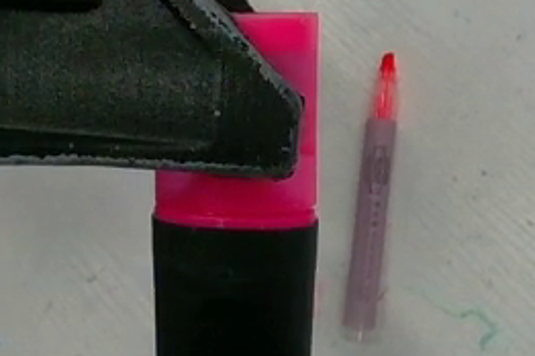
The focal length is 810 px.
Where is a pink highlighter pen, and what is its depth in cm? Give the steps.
Pixel: (362, 297)
Edges: (358, 341), (392, 54)
Span in the image = √((392 - 358)² + (341 - 54)²) = 289 px
Actual span ≈ 10.5 cm
Distance from the camera = focal length · actual span / span in the image = 810 · 10.5 / 289 = 29.4 cm
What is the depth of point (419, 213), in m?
0.29
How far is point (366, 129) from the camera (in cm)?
29.5
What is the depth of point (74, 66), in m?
0.11
